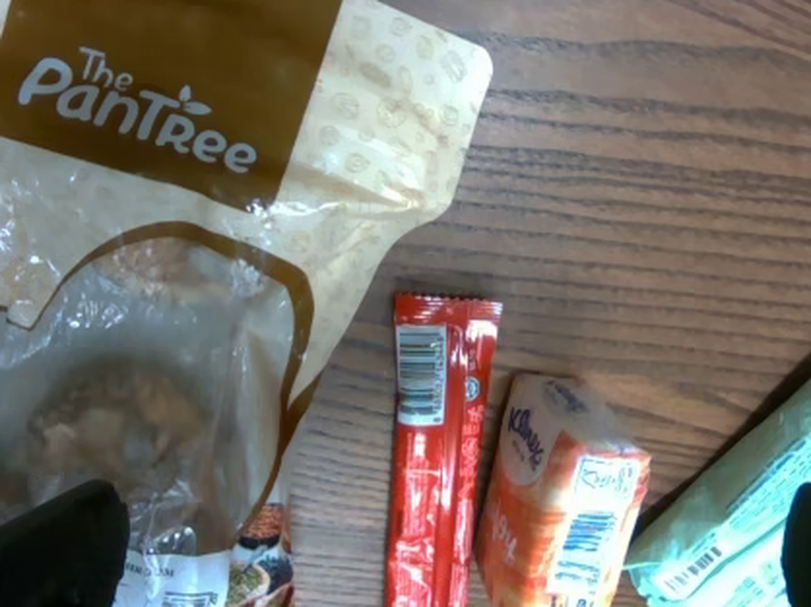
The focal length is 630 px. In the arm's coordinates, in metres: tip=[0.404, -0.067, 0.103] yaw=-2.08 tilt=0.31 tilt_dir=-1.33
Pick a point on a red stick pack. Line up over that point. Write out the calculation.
Red stick pack: at (443, 324)
Going straight down, the gripper lands at: (364, 318)
Error right in the image ≈ 0.022 m
Error up in the image ≈ -0.001 m
Image right, in the arm's axes = (cos(yaw), sin(yaw)) = (cos(-2.08), sin(-2.08)) = (-0.487, -0.873)
Image up, in the arm's axes = (-sin(yaw), cos(yaw)) = (0.873, -0.487)
Move = error right × image right + error up × image up = 0.022 × (-0.487, -0.873) + (-0.001) × (0.873, -0.487) = (-0.012, -0.019) m
Target = tip + move = (0.404, -0.067) + (-0.012, -0.019) = (0.392, -0.086) m
Length of the move = √((-0.012)² + (-0.019)²) = 0.022 m
Already lined up (within 0.02 m)? 0.022 ≥ 0.02, so no
